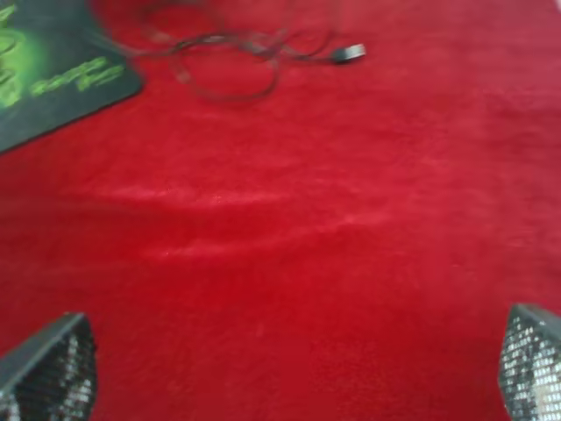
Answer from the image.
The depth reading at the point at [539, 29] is 23 inches.
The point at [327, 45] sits 22 inches from the camera.
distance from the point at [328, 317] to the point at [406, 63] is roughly 12 inches
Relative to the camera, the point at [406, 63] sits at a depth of 22 inches.
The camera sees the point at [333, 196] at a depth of 18 inches.
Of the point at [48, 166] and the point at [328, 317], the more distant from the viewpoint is the point at [48, 166].
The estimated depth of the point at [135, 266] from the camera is 16 inches.
